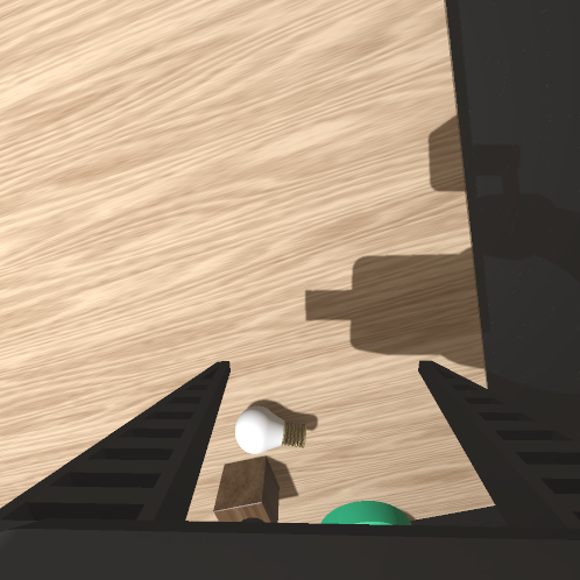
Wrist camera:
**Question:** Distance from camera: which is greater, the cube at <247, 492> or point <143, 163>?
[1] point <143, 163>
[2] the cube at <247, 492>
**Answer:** [2] the cube at <247, 492>

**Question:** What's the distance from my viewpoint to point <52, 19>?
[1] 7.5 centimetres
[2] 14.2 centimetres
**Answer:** [2] 14.2 centimetres

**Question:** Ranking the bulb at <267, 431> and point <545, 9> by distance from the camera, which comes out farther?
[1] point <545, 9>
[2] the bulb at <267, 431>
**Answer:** [1] point <545, 9>

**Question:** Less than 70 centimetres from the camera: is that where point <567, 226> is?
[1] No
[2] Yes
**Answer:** [1] No

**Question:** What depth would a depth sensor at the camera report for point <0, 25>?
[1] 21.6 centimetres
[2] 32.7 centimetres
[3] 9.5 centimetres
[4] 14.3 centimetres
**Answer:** [4] 14.3 centimetres

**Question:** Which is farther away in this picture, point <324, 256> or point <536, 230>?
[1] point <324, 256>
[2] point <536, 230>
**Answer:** [2] point <536, 230>

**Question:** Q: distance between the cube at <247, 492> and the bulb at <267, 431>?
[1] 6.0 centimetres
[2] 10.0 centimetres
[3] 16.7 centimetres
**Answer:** [1] 6.0 centimetres

